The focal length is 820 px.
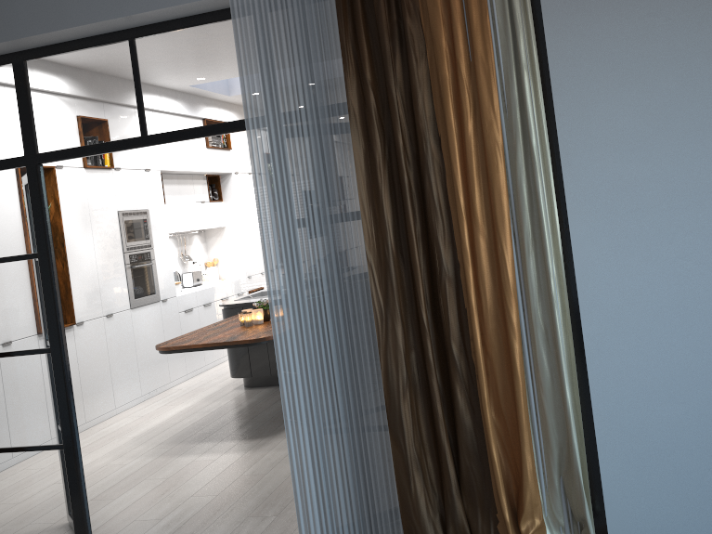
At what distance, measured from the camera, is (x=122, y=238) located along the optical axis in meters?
8.38

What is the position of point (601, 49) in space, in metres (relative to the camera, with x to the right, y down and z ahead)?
(1.02, -0.90, 3.36)

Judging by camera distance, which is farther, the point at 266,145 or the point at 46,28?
the point at 46,28

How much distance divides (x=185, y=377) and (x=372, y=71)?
257 inches

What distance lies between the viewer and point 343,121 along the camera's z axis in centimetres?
364

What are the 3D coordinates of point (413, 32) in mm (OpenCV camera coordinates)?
(246, -1000, 3469)

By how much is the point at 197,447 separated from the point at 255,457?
71 centimetres

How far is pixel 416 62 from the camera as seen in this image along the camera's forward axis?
11.4 ft

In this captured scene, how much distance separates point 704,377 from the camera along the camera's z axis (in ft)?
11.1

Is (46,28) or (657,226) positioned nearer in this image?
(657,226)

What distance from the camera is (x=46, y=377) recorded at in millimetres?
4489

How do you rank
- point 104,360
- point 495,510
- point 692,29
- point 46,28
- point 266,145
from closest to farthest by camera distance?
1. point 692,29
2. point 495,510
3. point 266,145
4. point 46,28
5. point 104,360

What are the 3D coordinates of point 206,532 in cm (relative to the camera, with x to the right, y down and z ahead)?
(-81, 144, 457)

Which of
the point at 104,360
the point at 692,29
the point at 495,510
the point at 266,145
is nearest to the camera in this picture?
the point at 692,29

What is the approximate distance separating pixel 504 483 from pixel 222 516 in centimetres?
194

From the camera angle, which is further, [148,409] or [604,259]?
[148,409]

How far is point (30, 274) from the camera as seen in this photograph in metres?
4.46

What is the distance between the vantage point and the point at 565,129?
3.43 m

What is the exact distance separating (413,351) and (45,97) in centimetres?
240

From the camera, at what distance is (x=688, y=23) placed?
10.7ft

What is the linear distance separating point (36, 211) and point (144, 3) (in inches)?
50.8

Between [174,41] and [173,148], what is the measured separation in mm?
5653

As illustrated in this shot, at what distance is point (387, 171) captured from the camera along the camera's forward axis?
11.6 feet
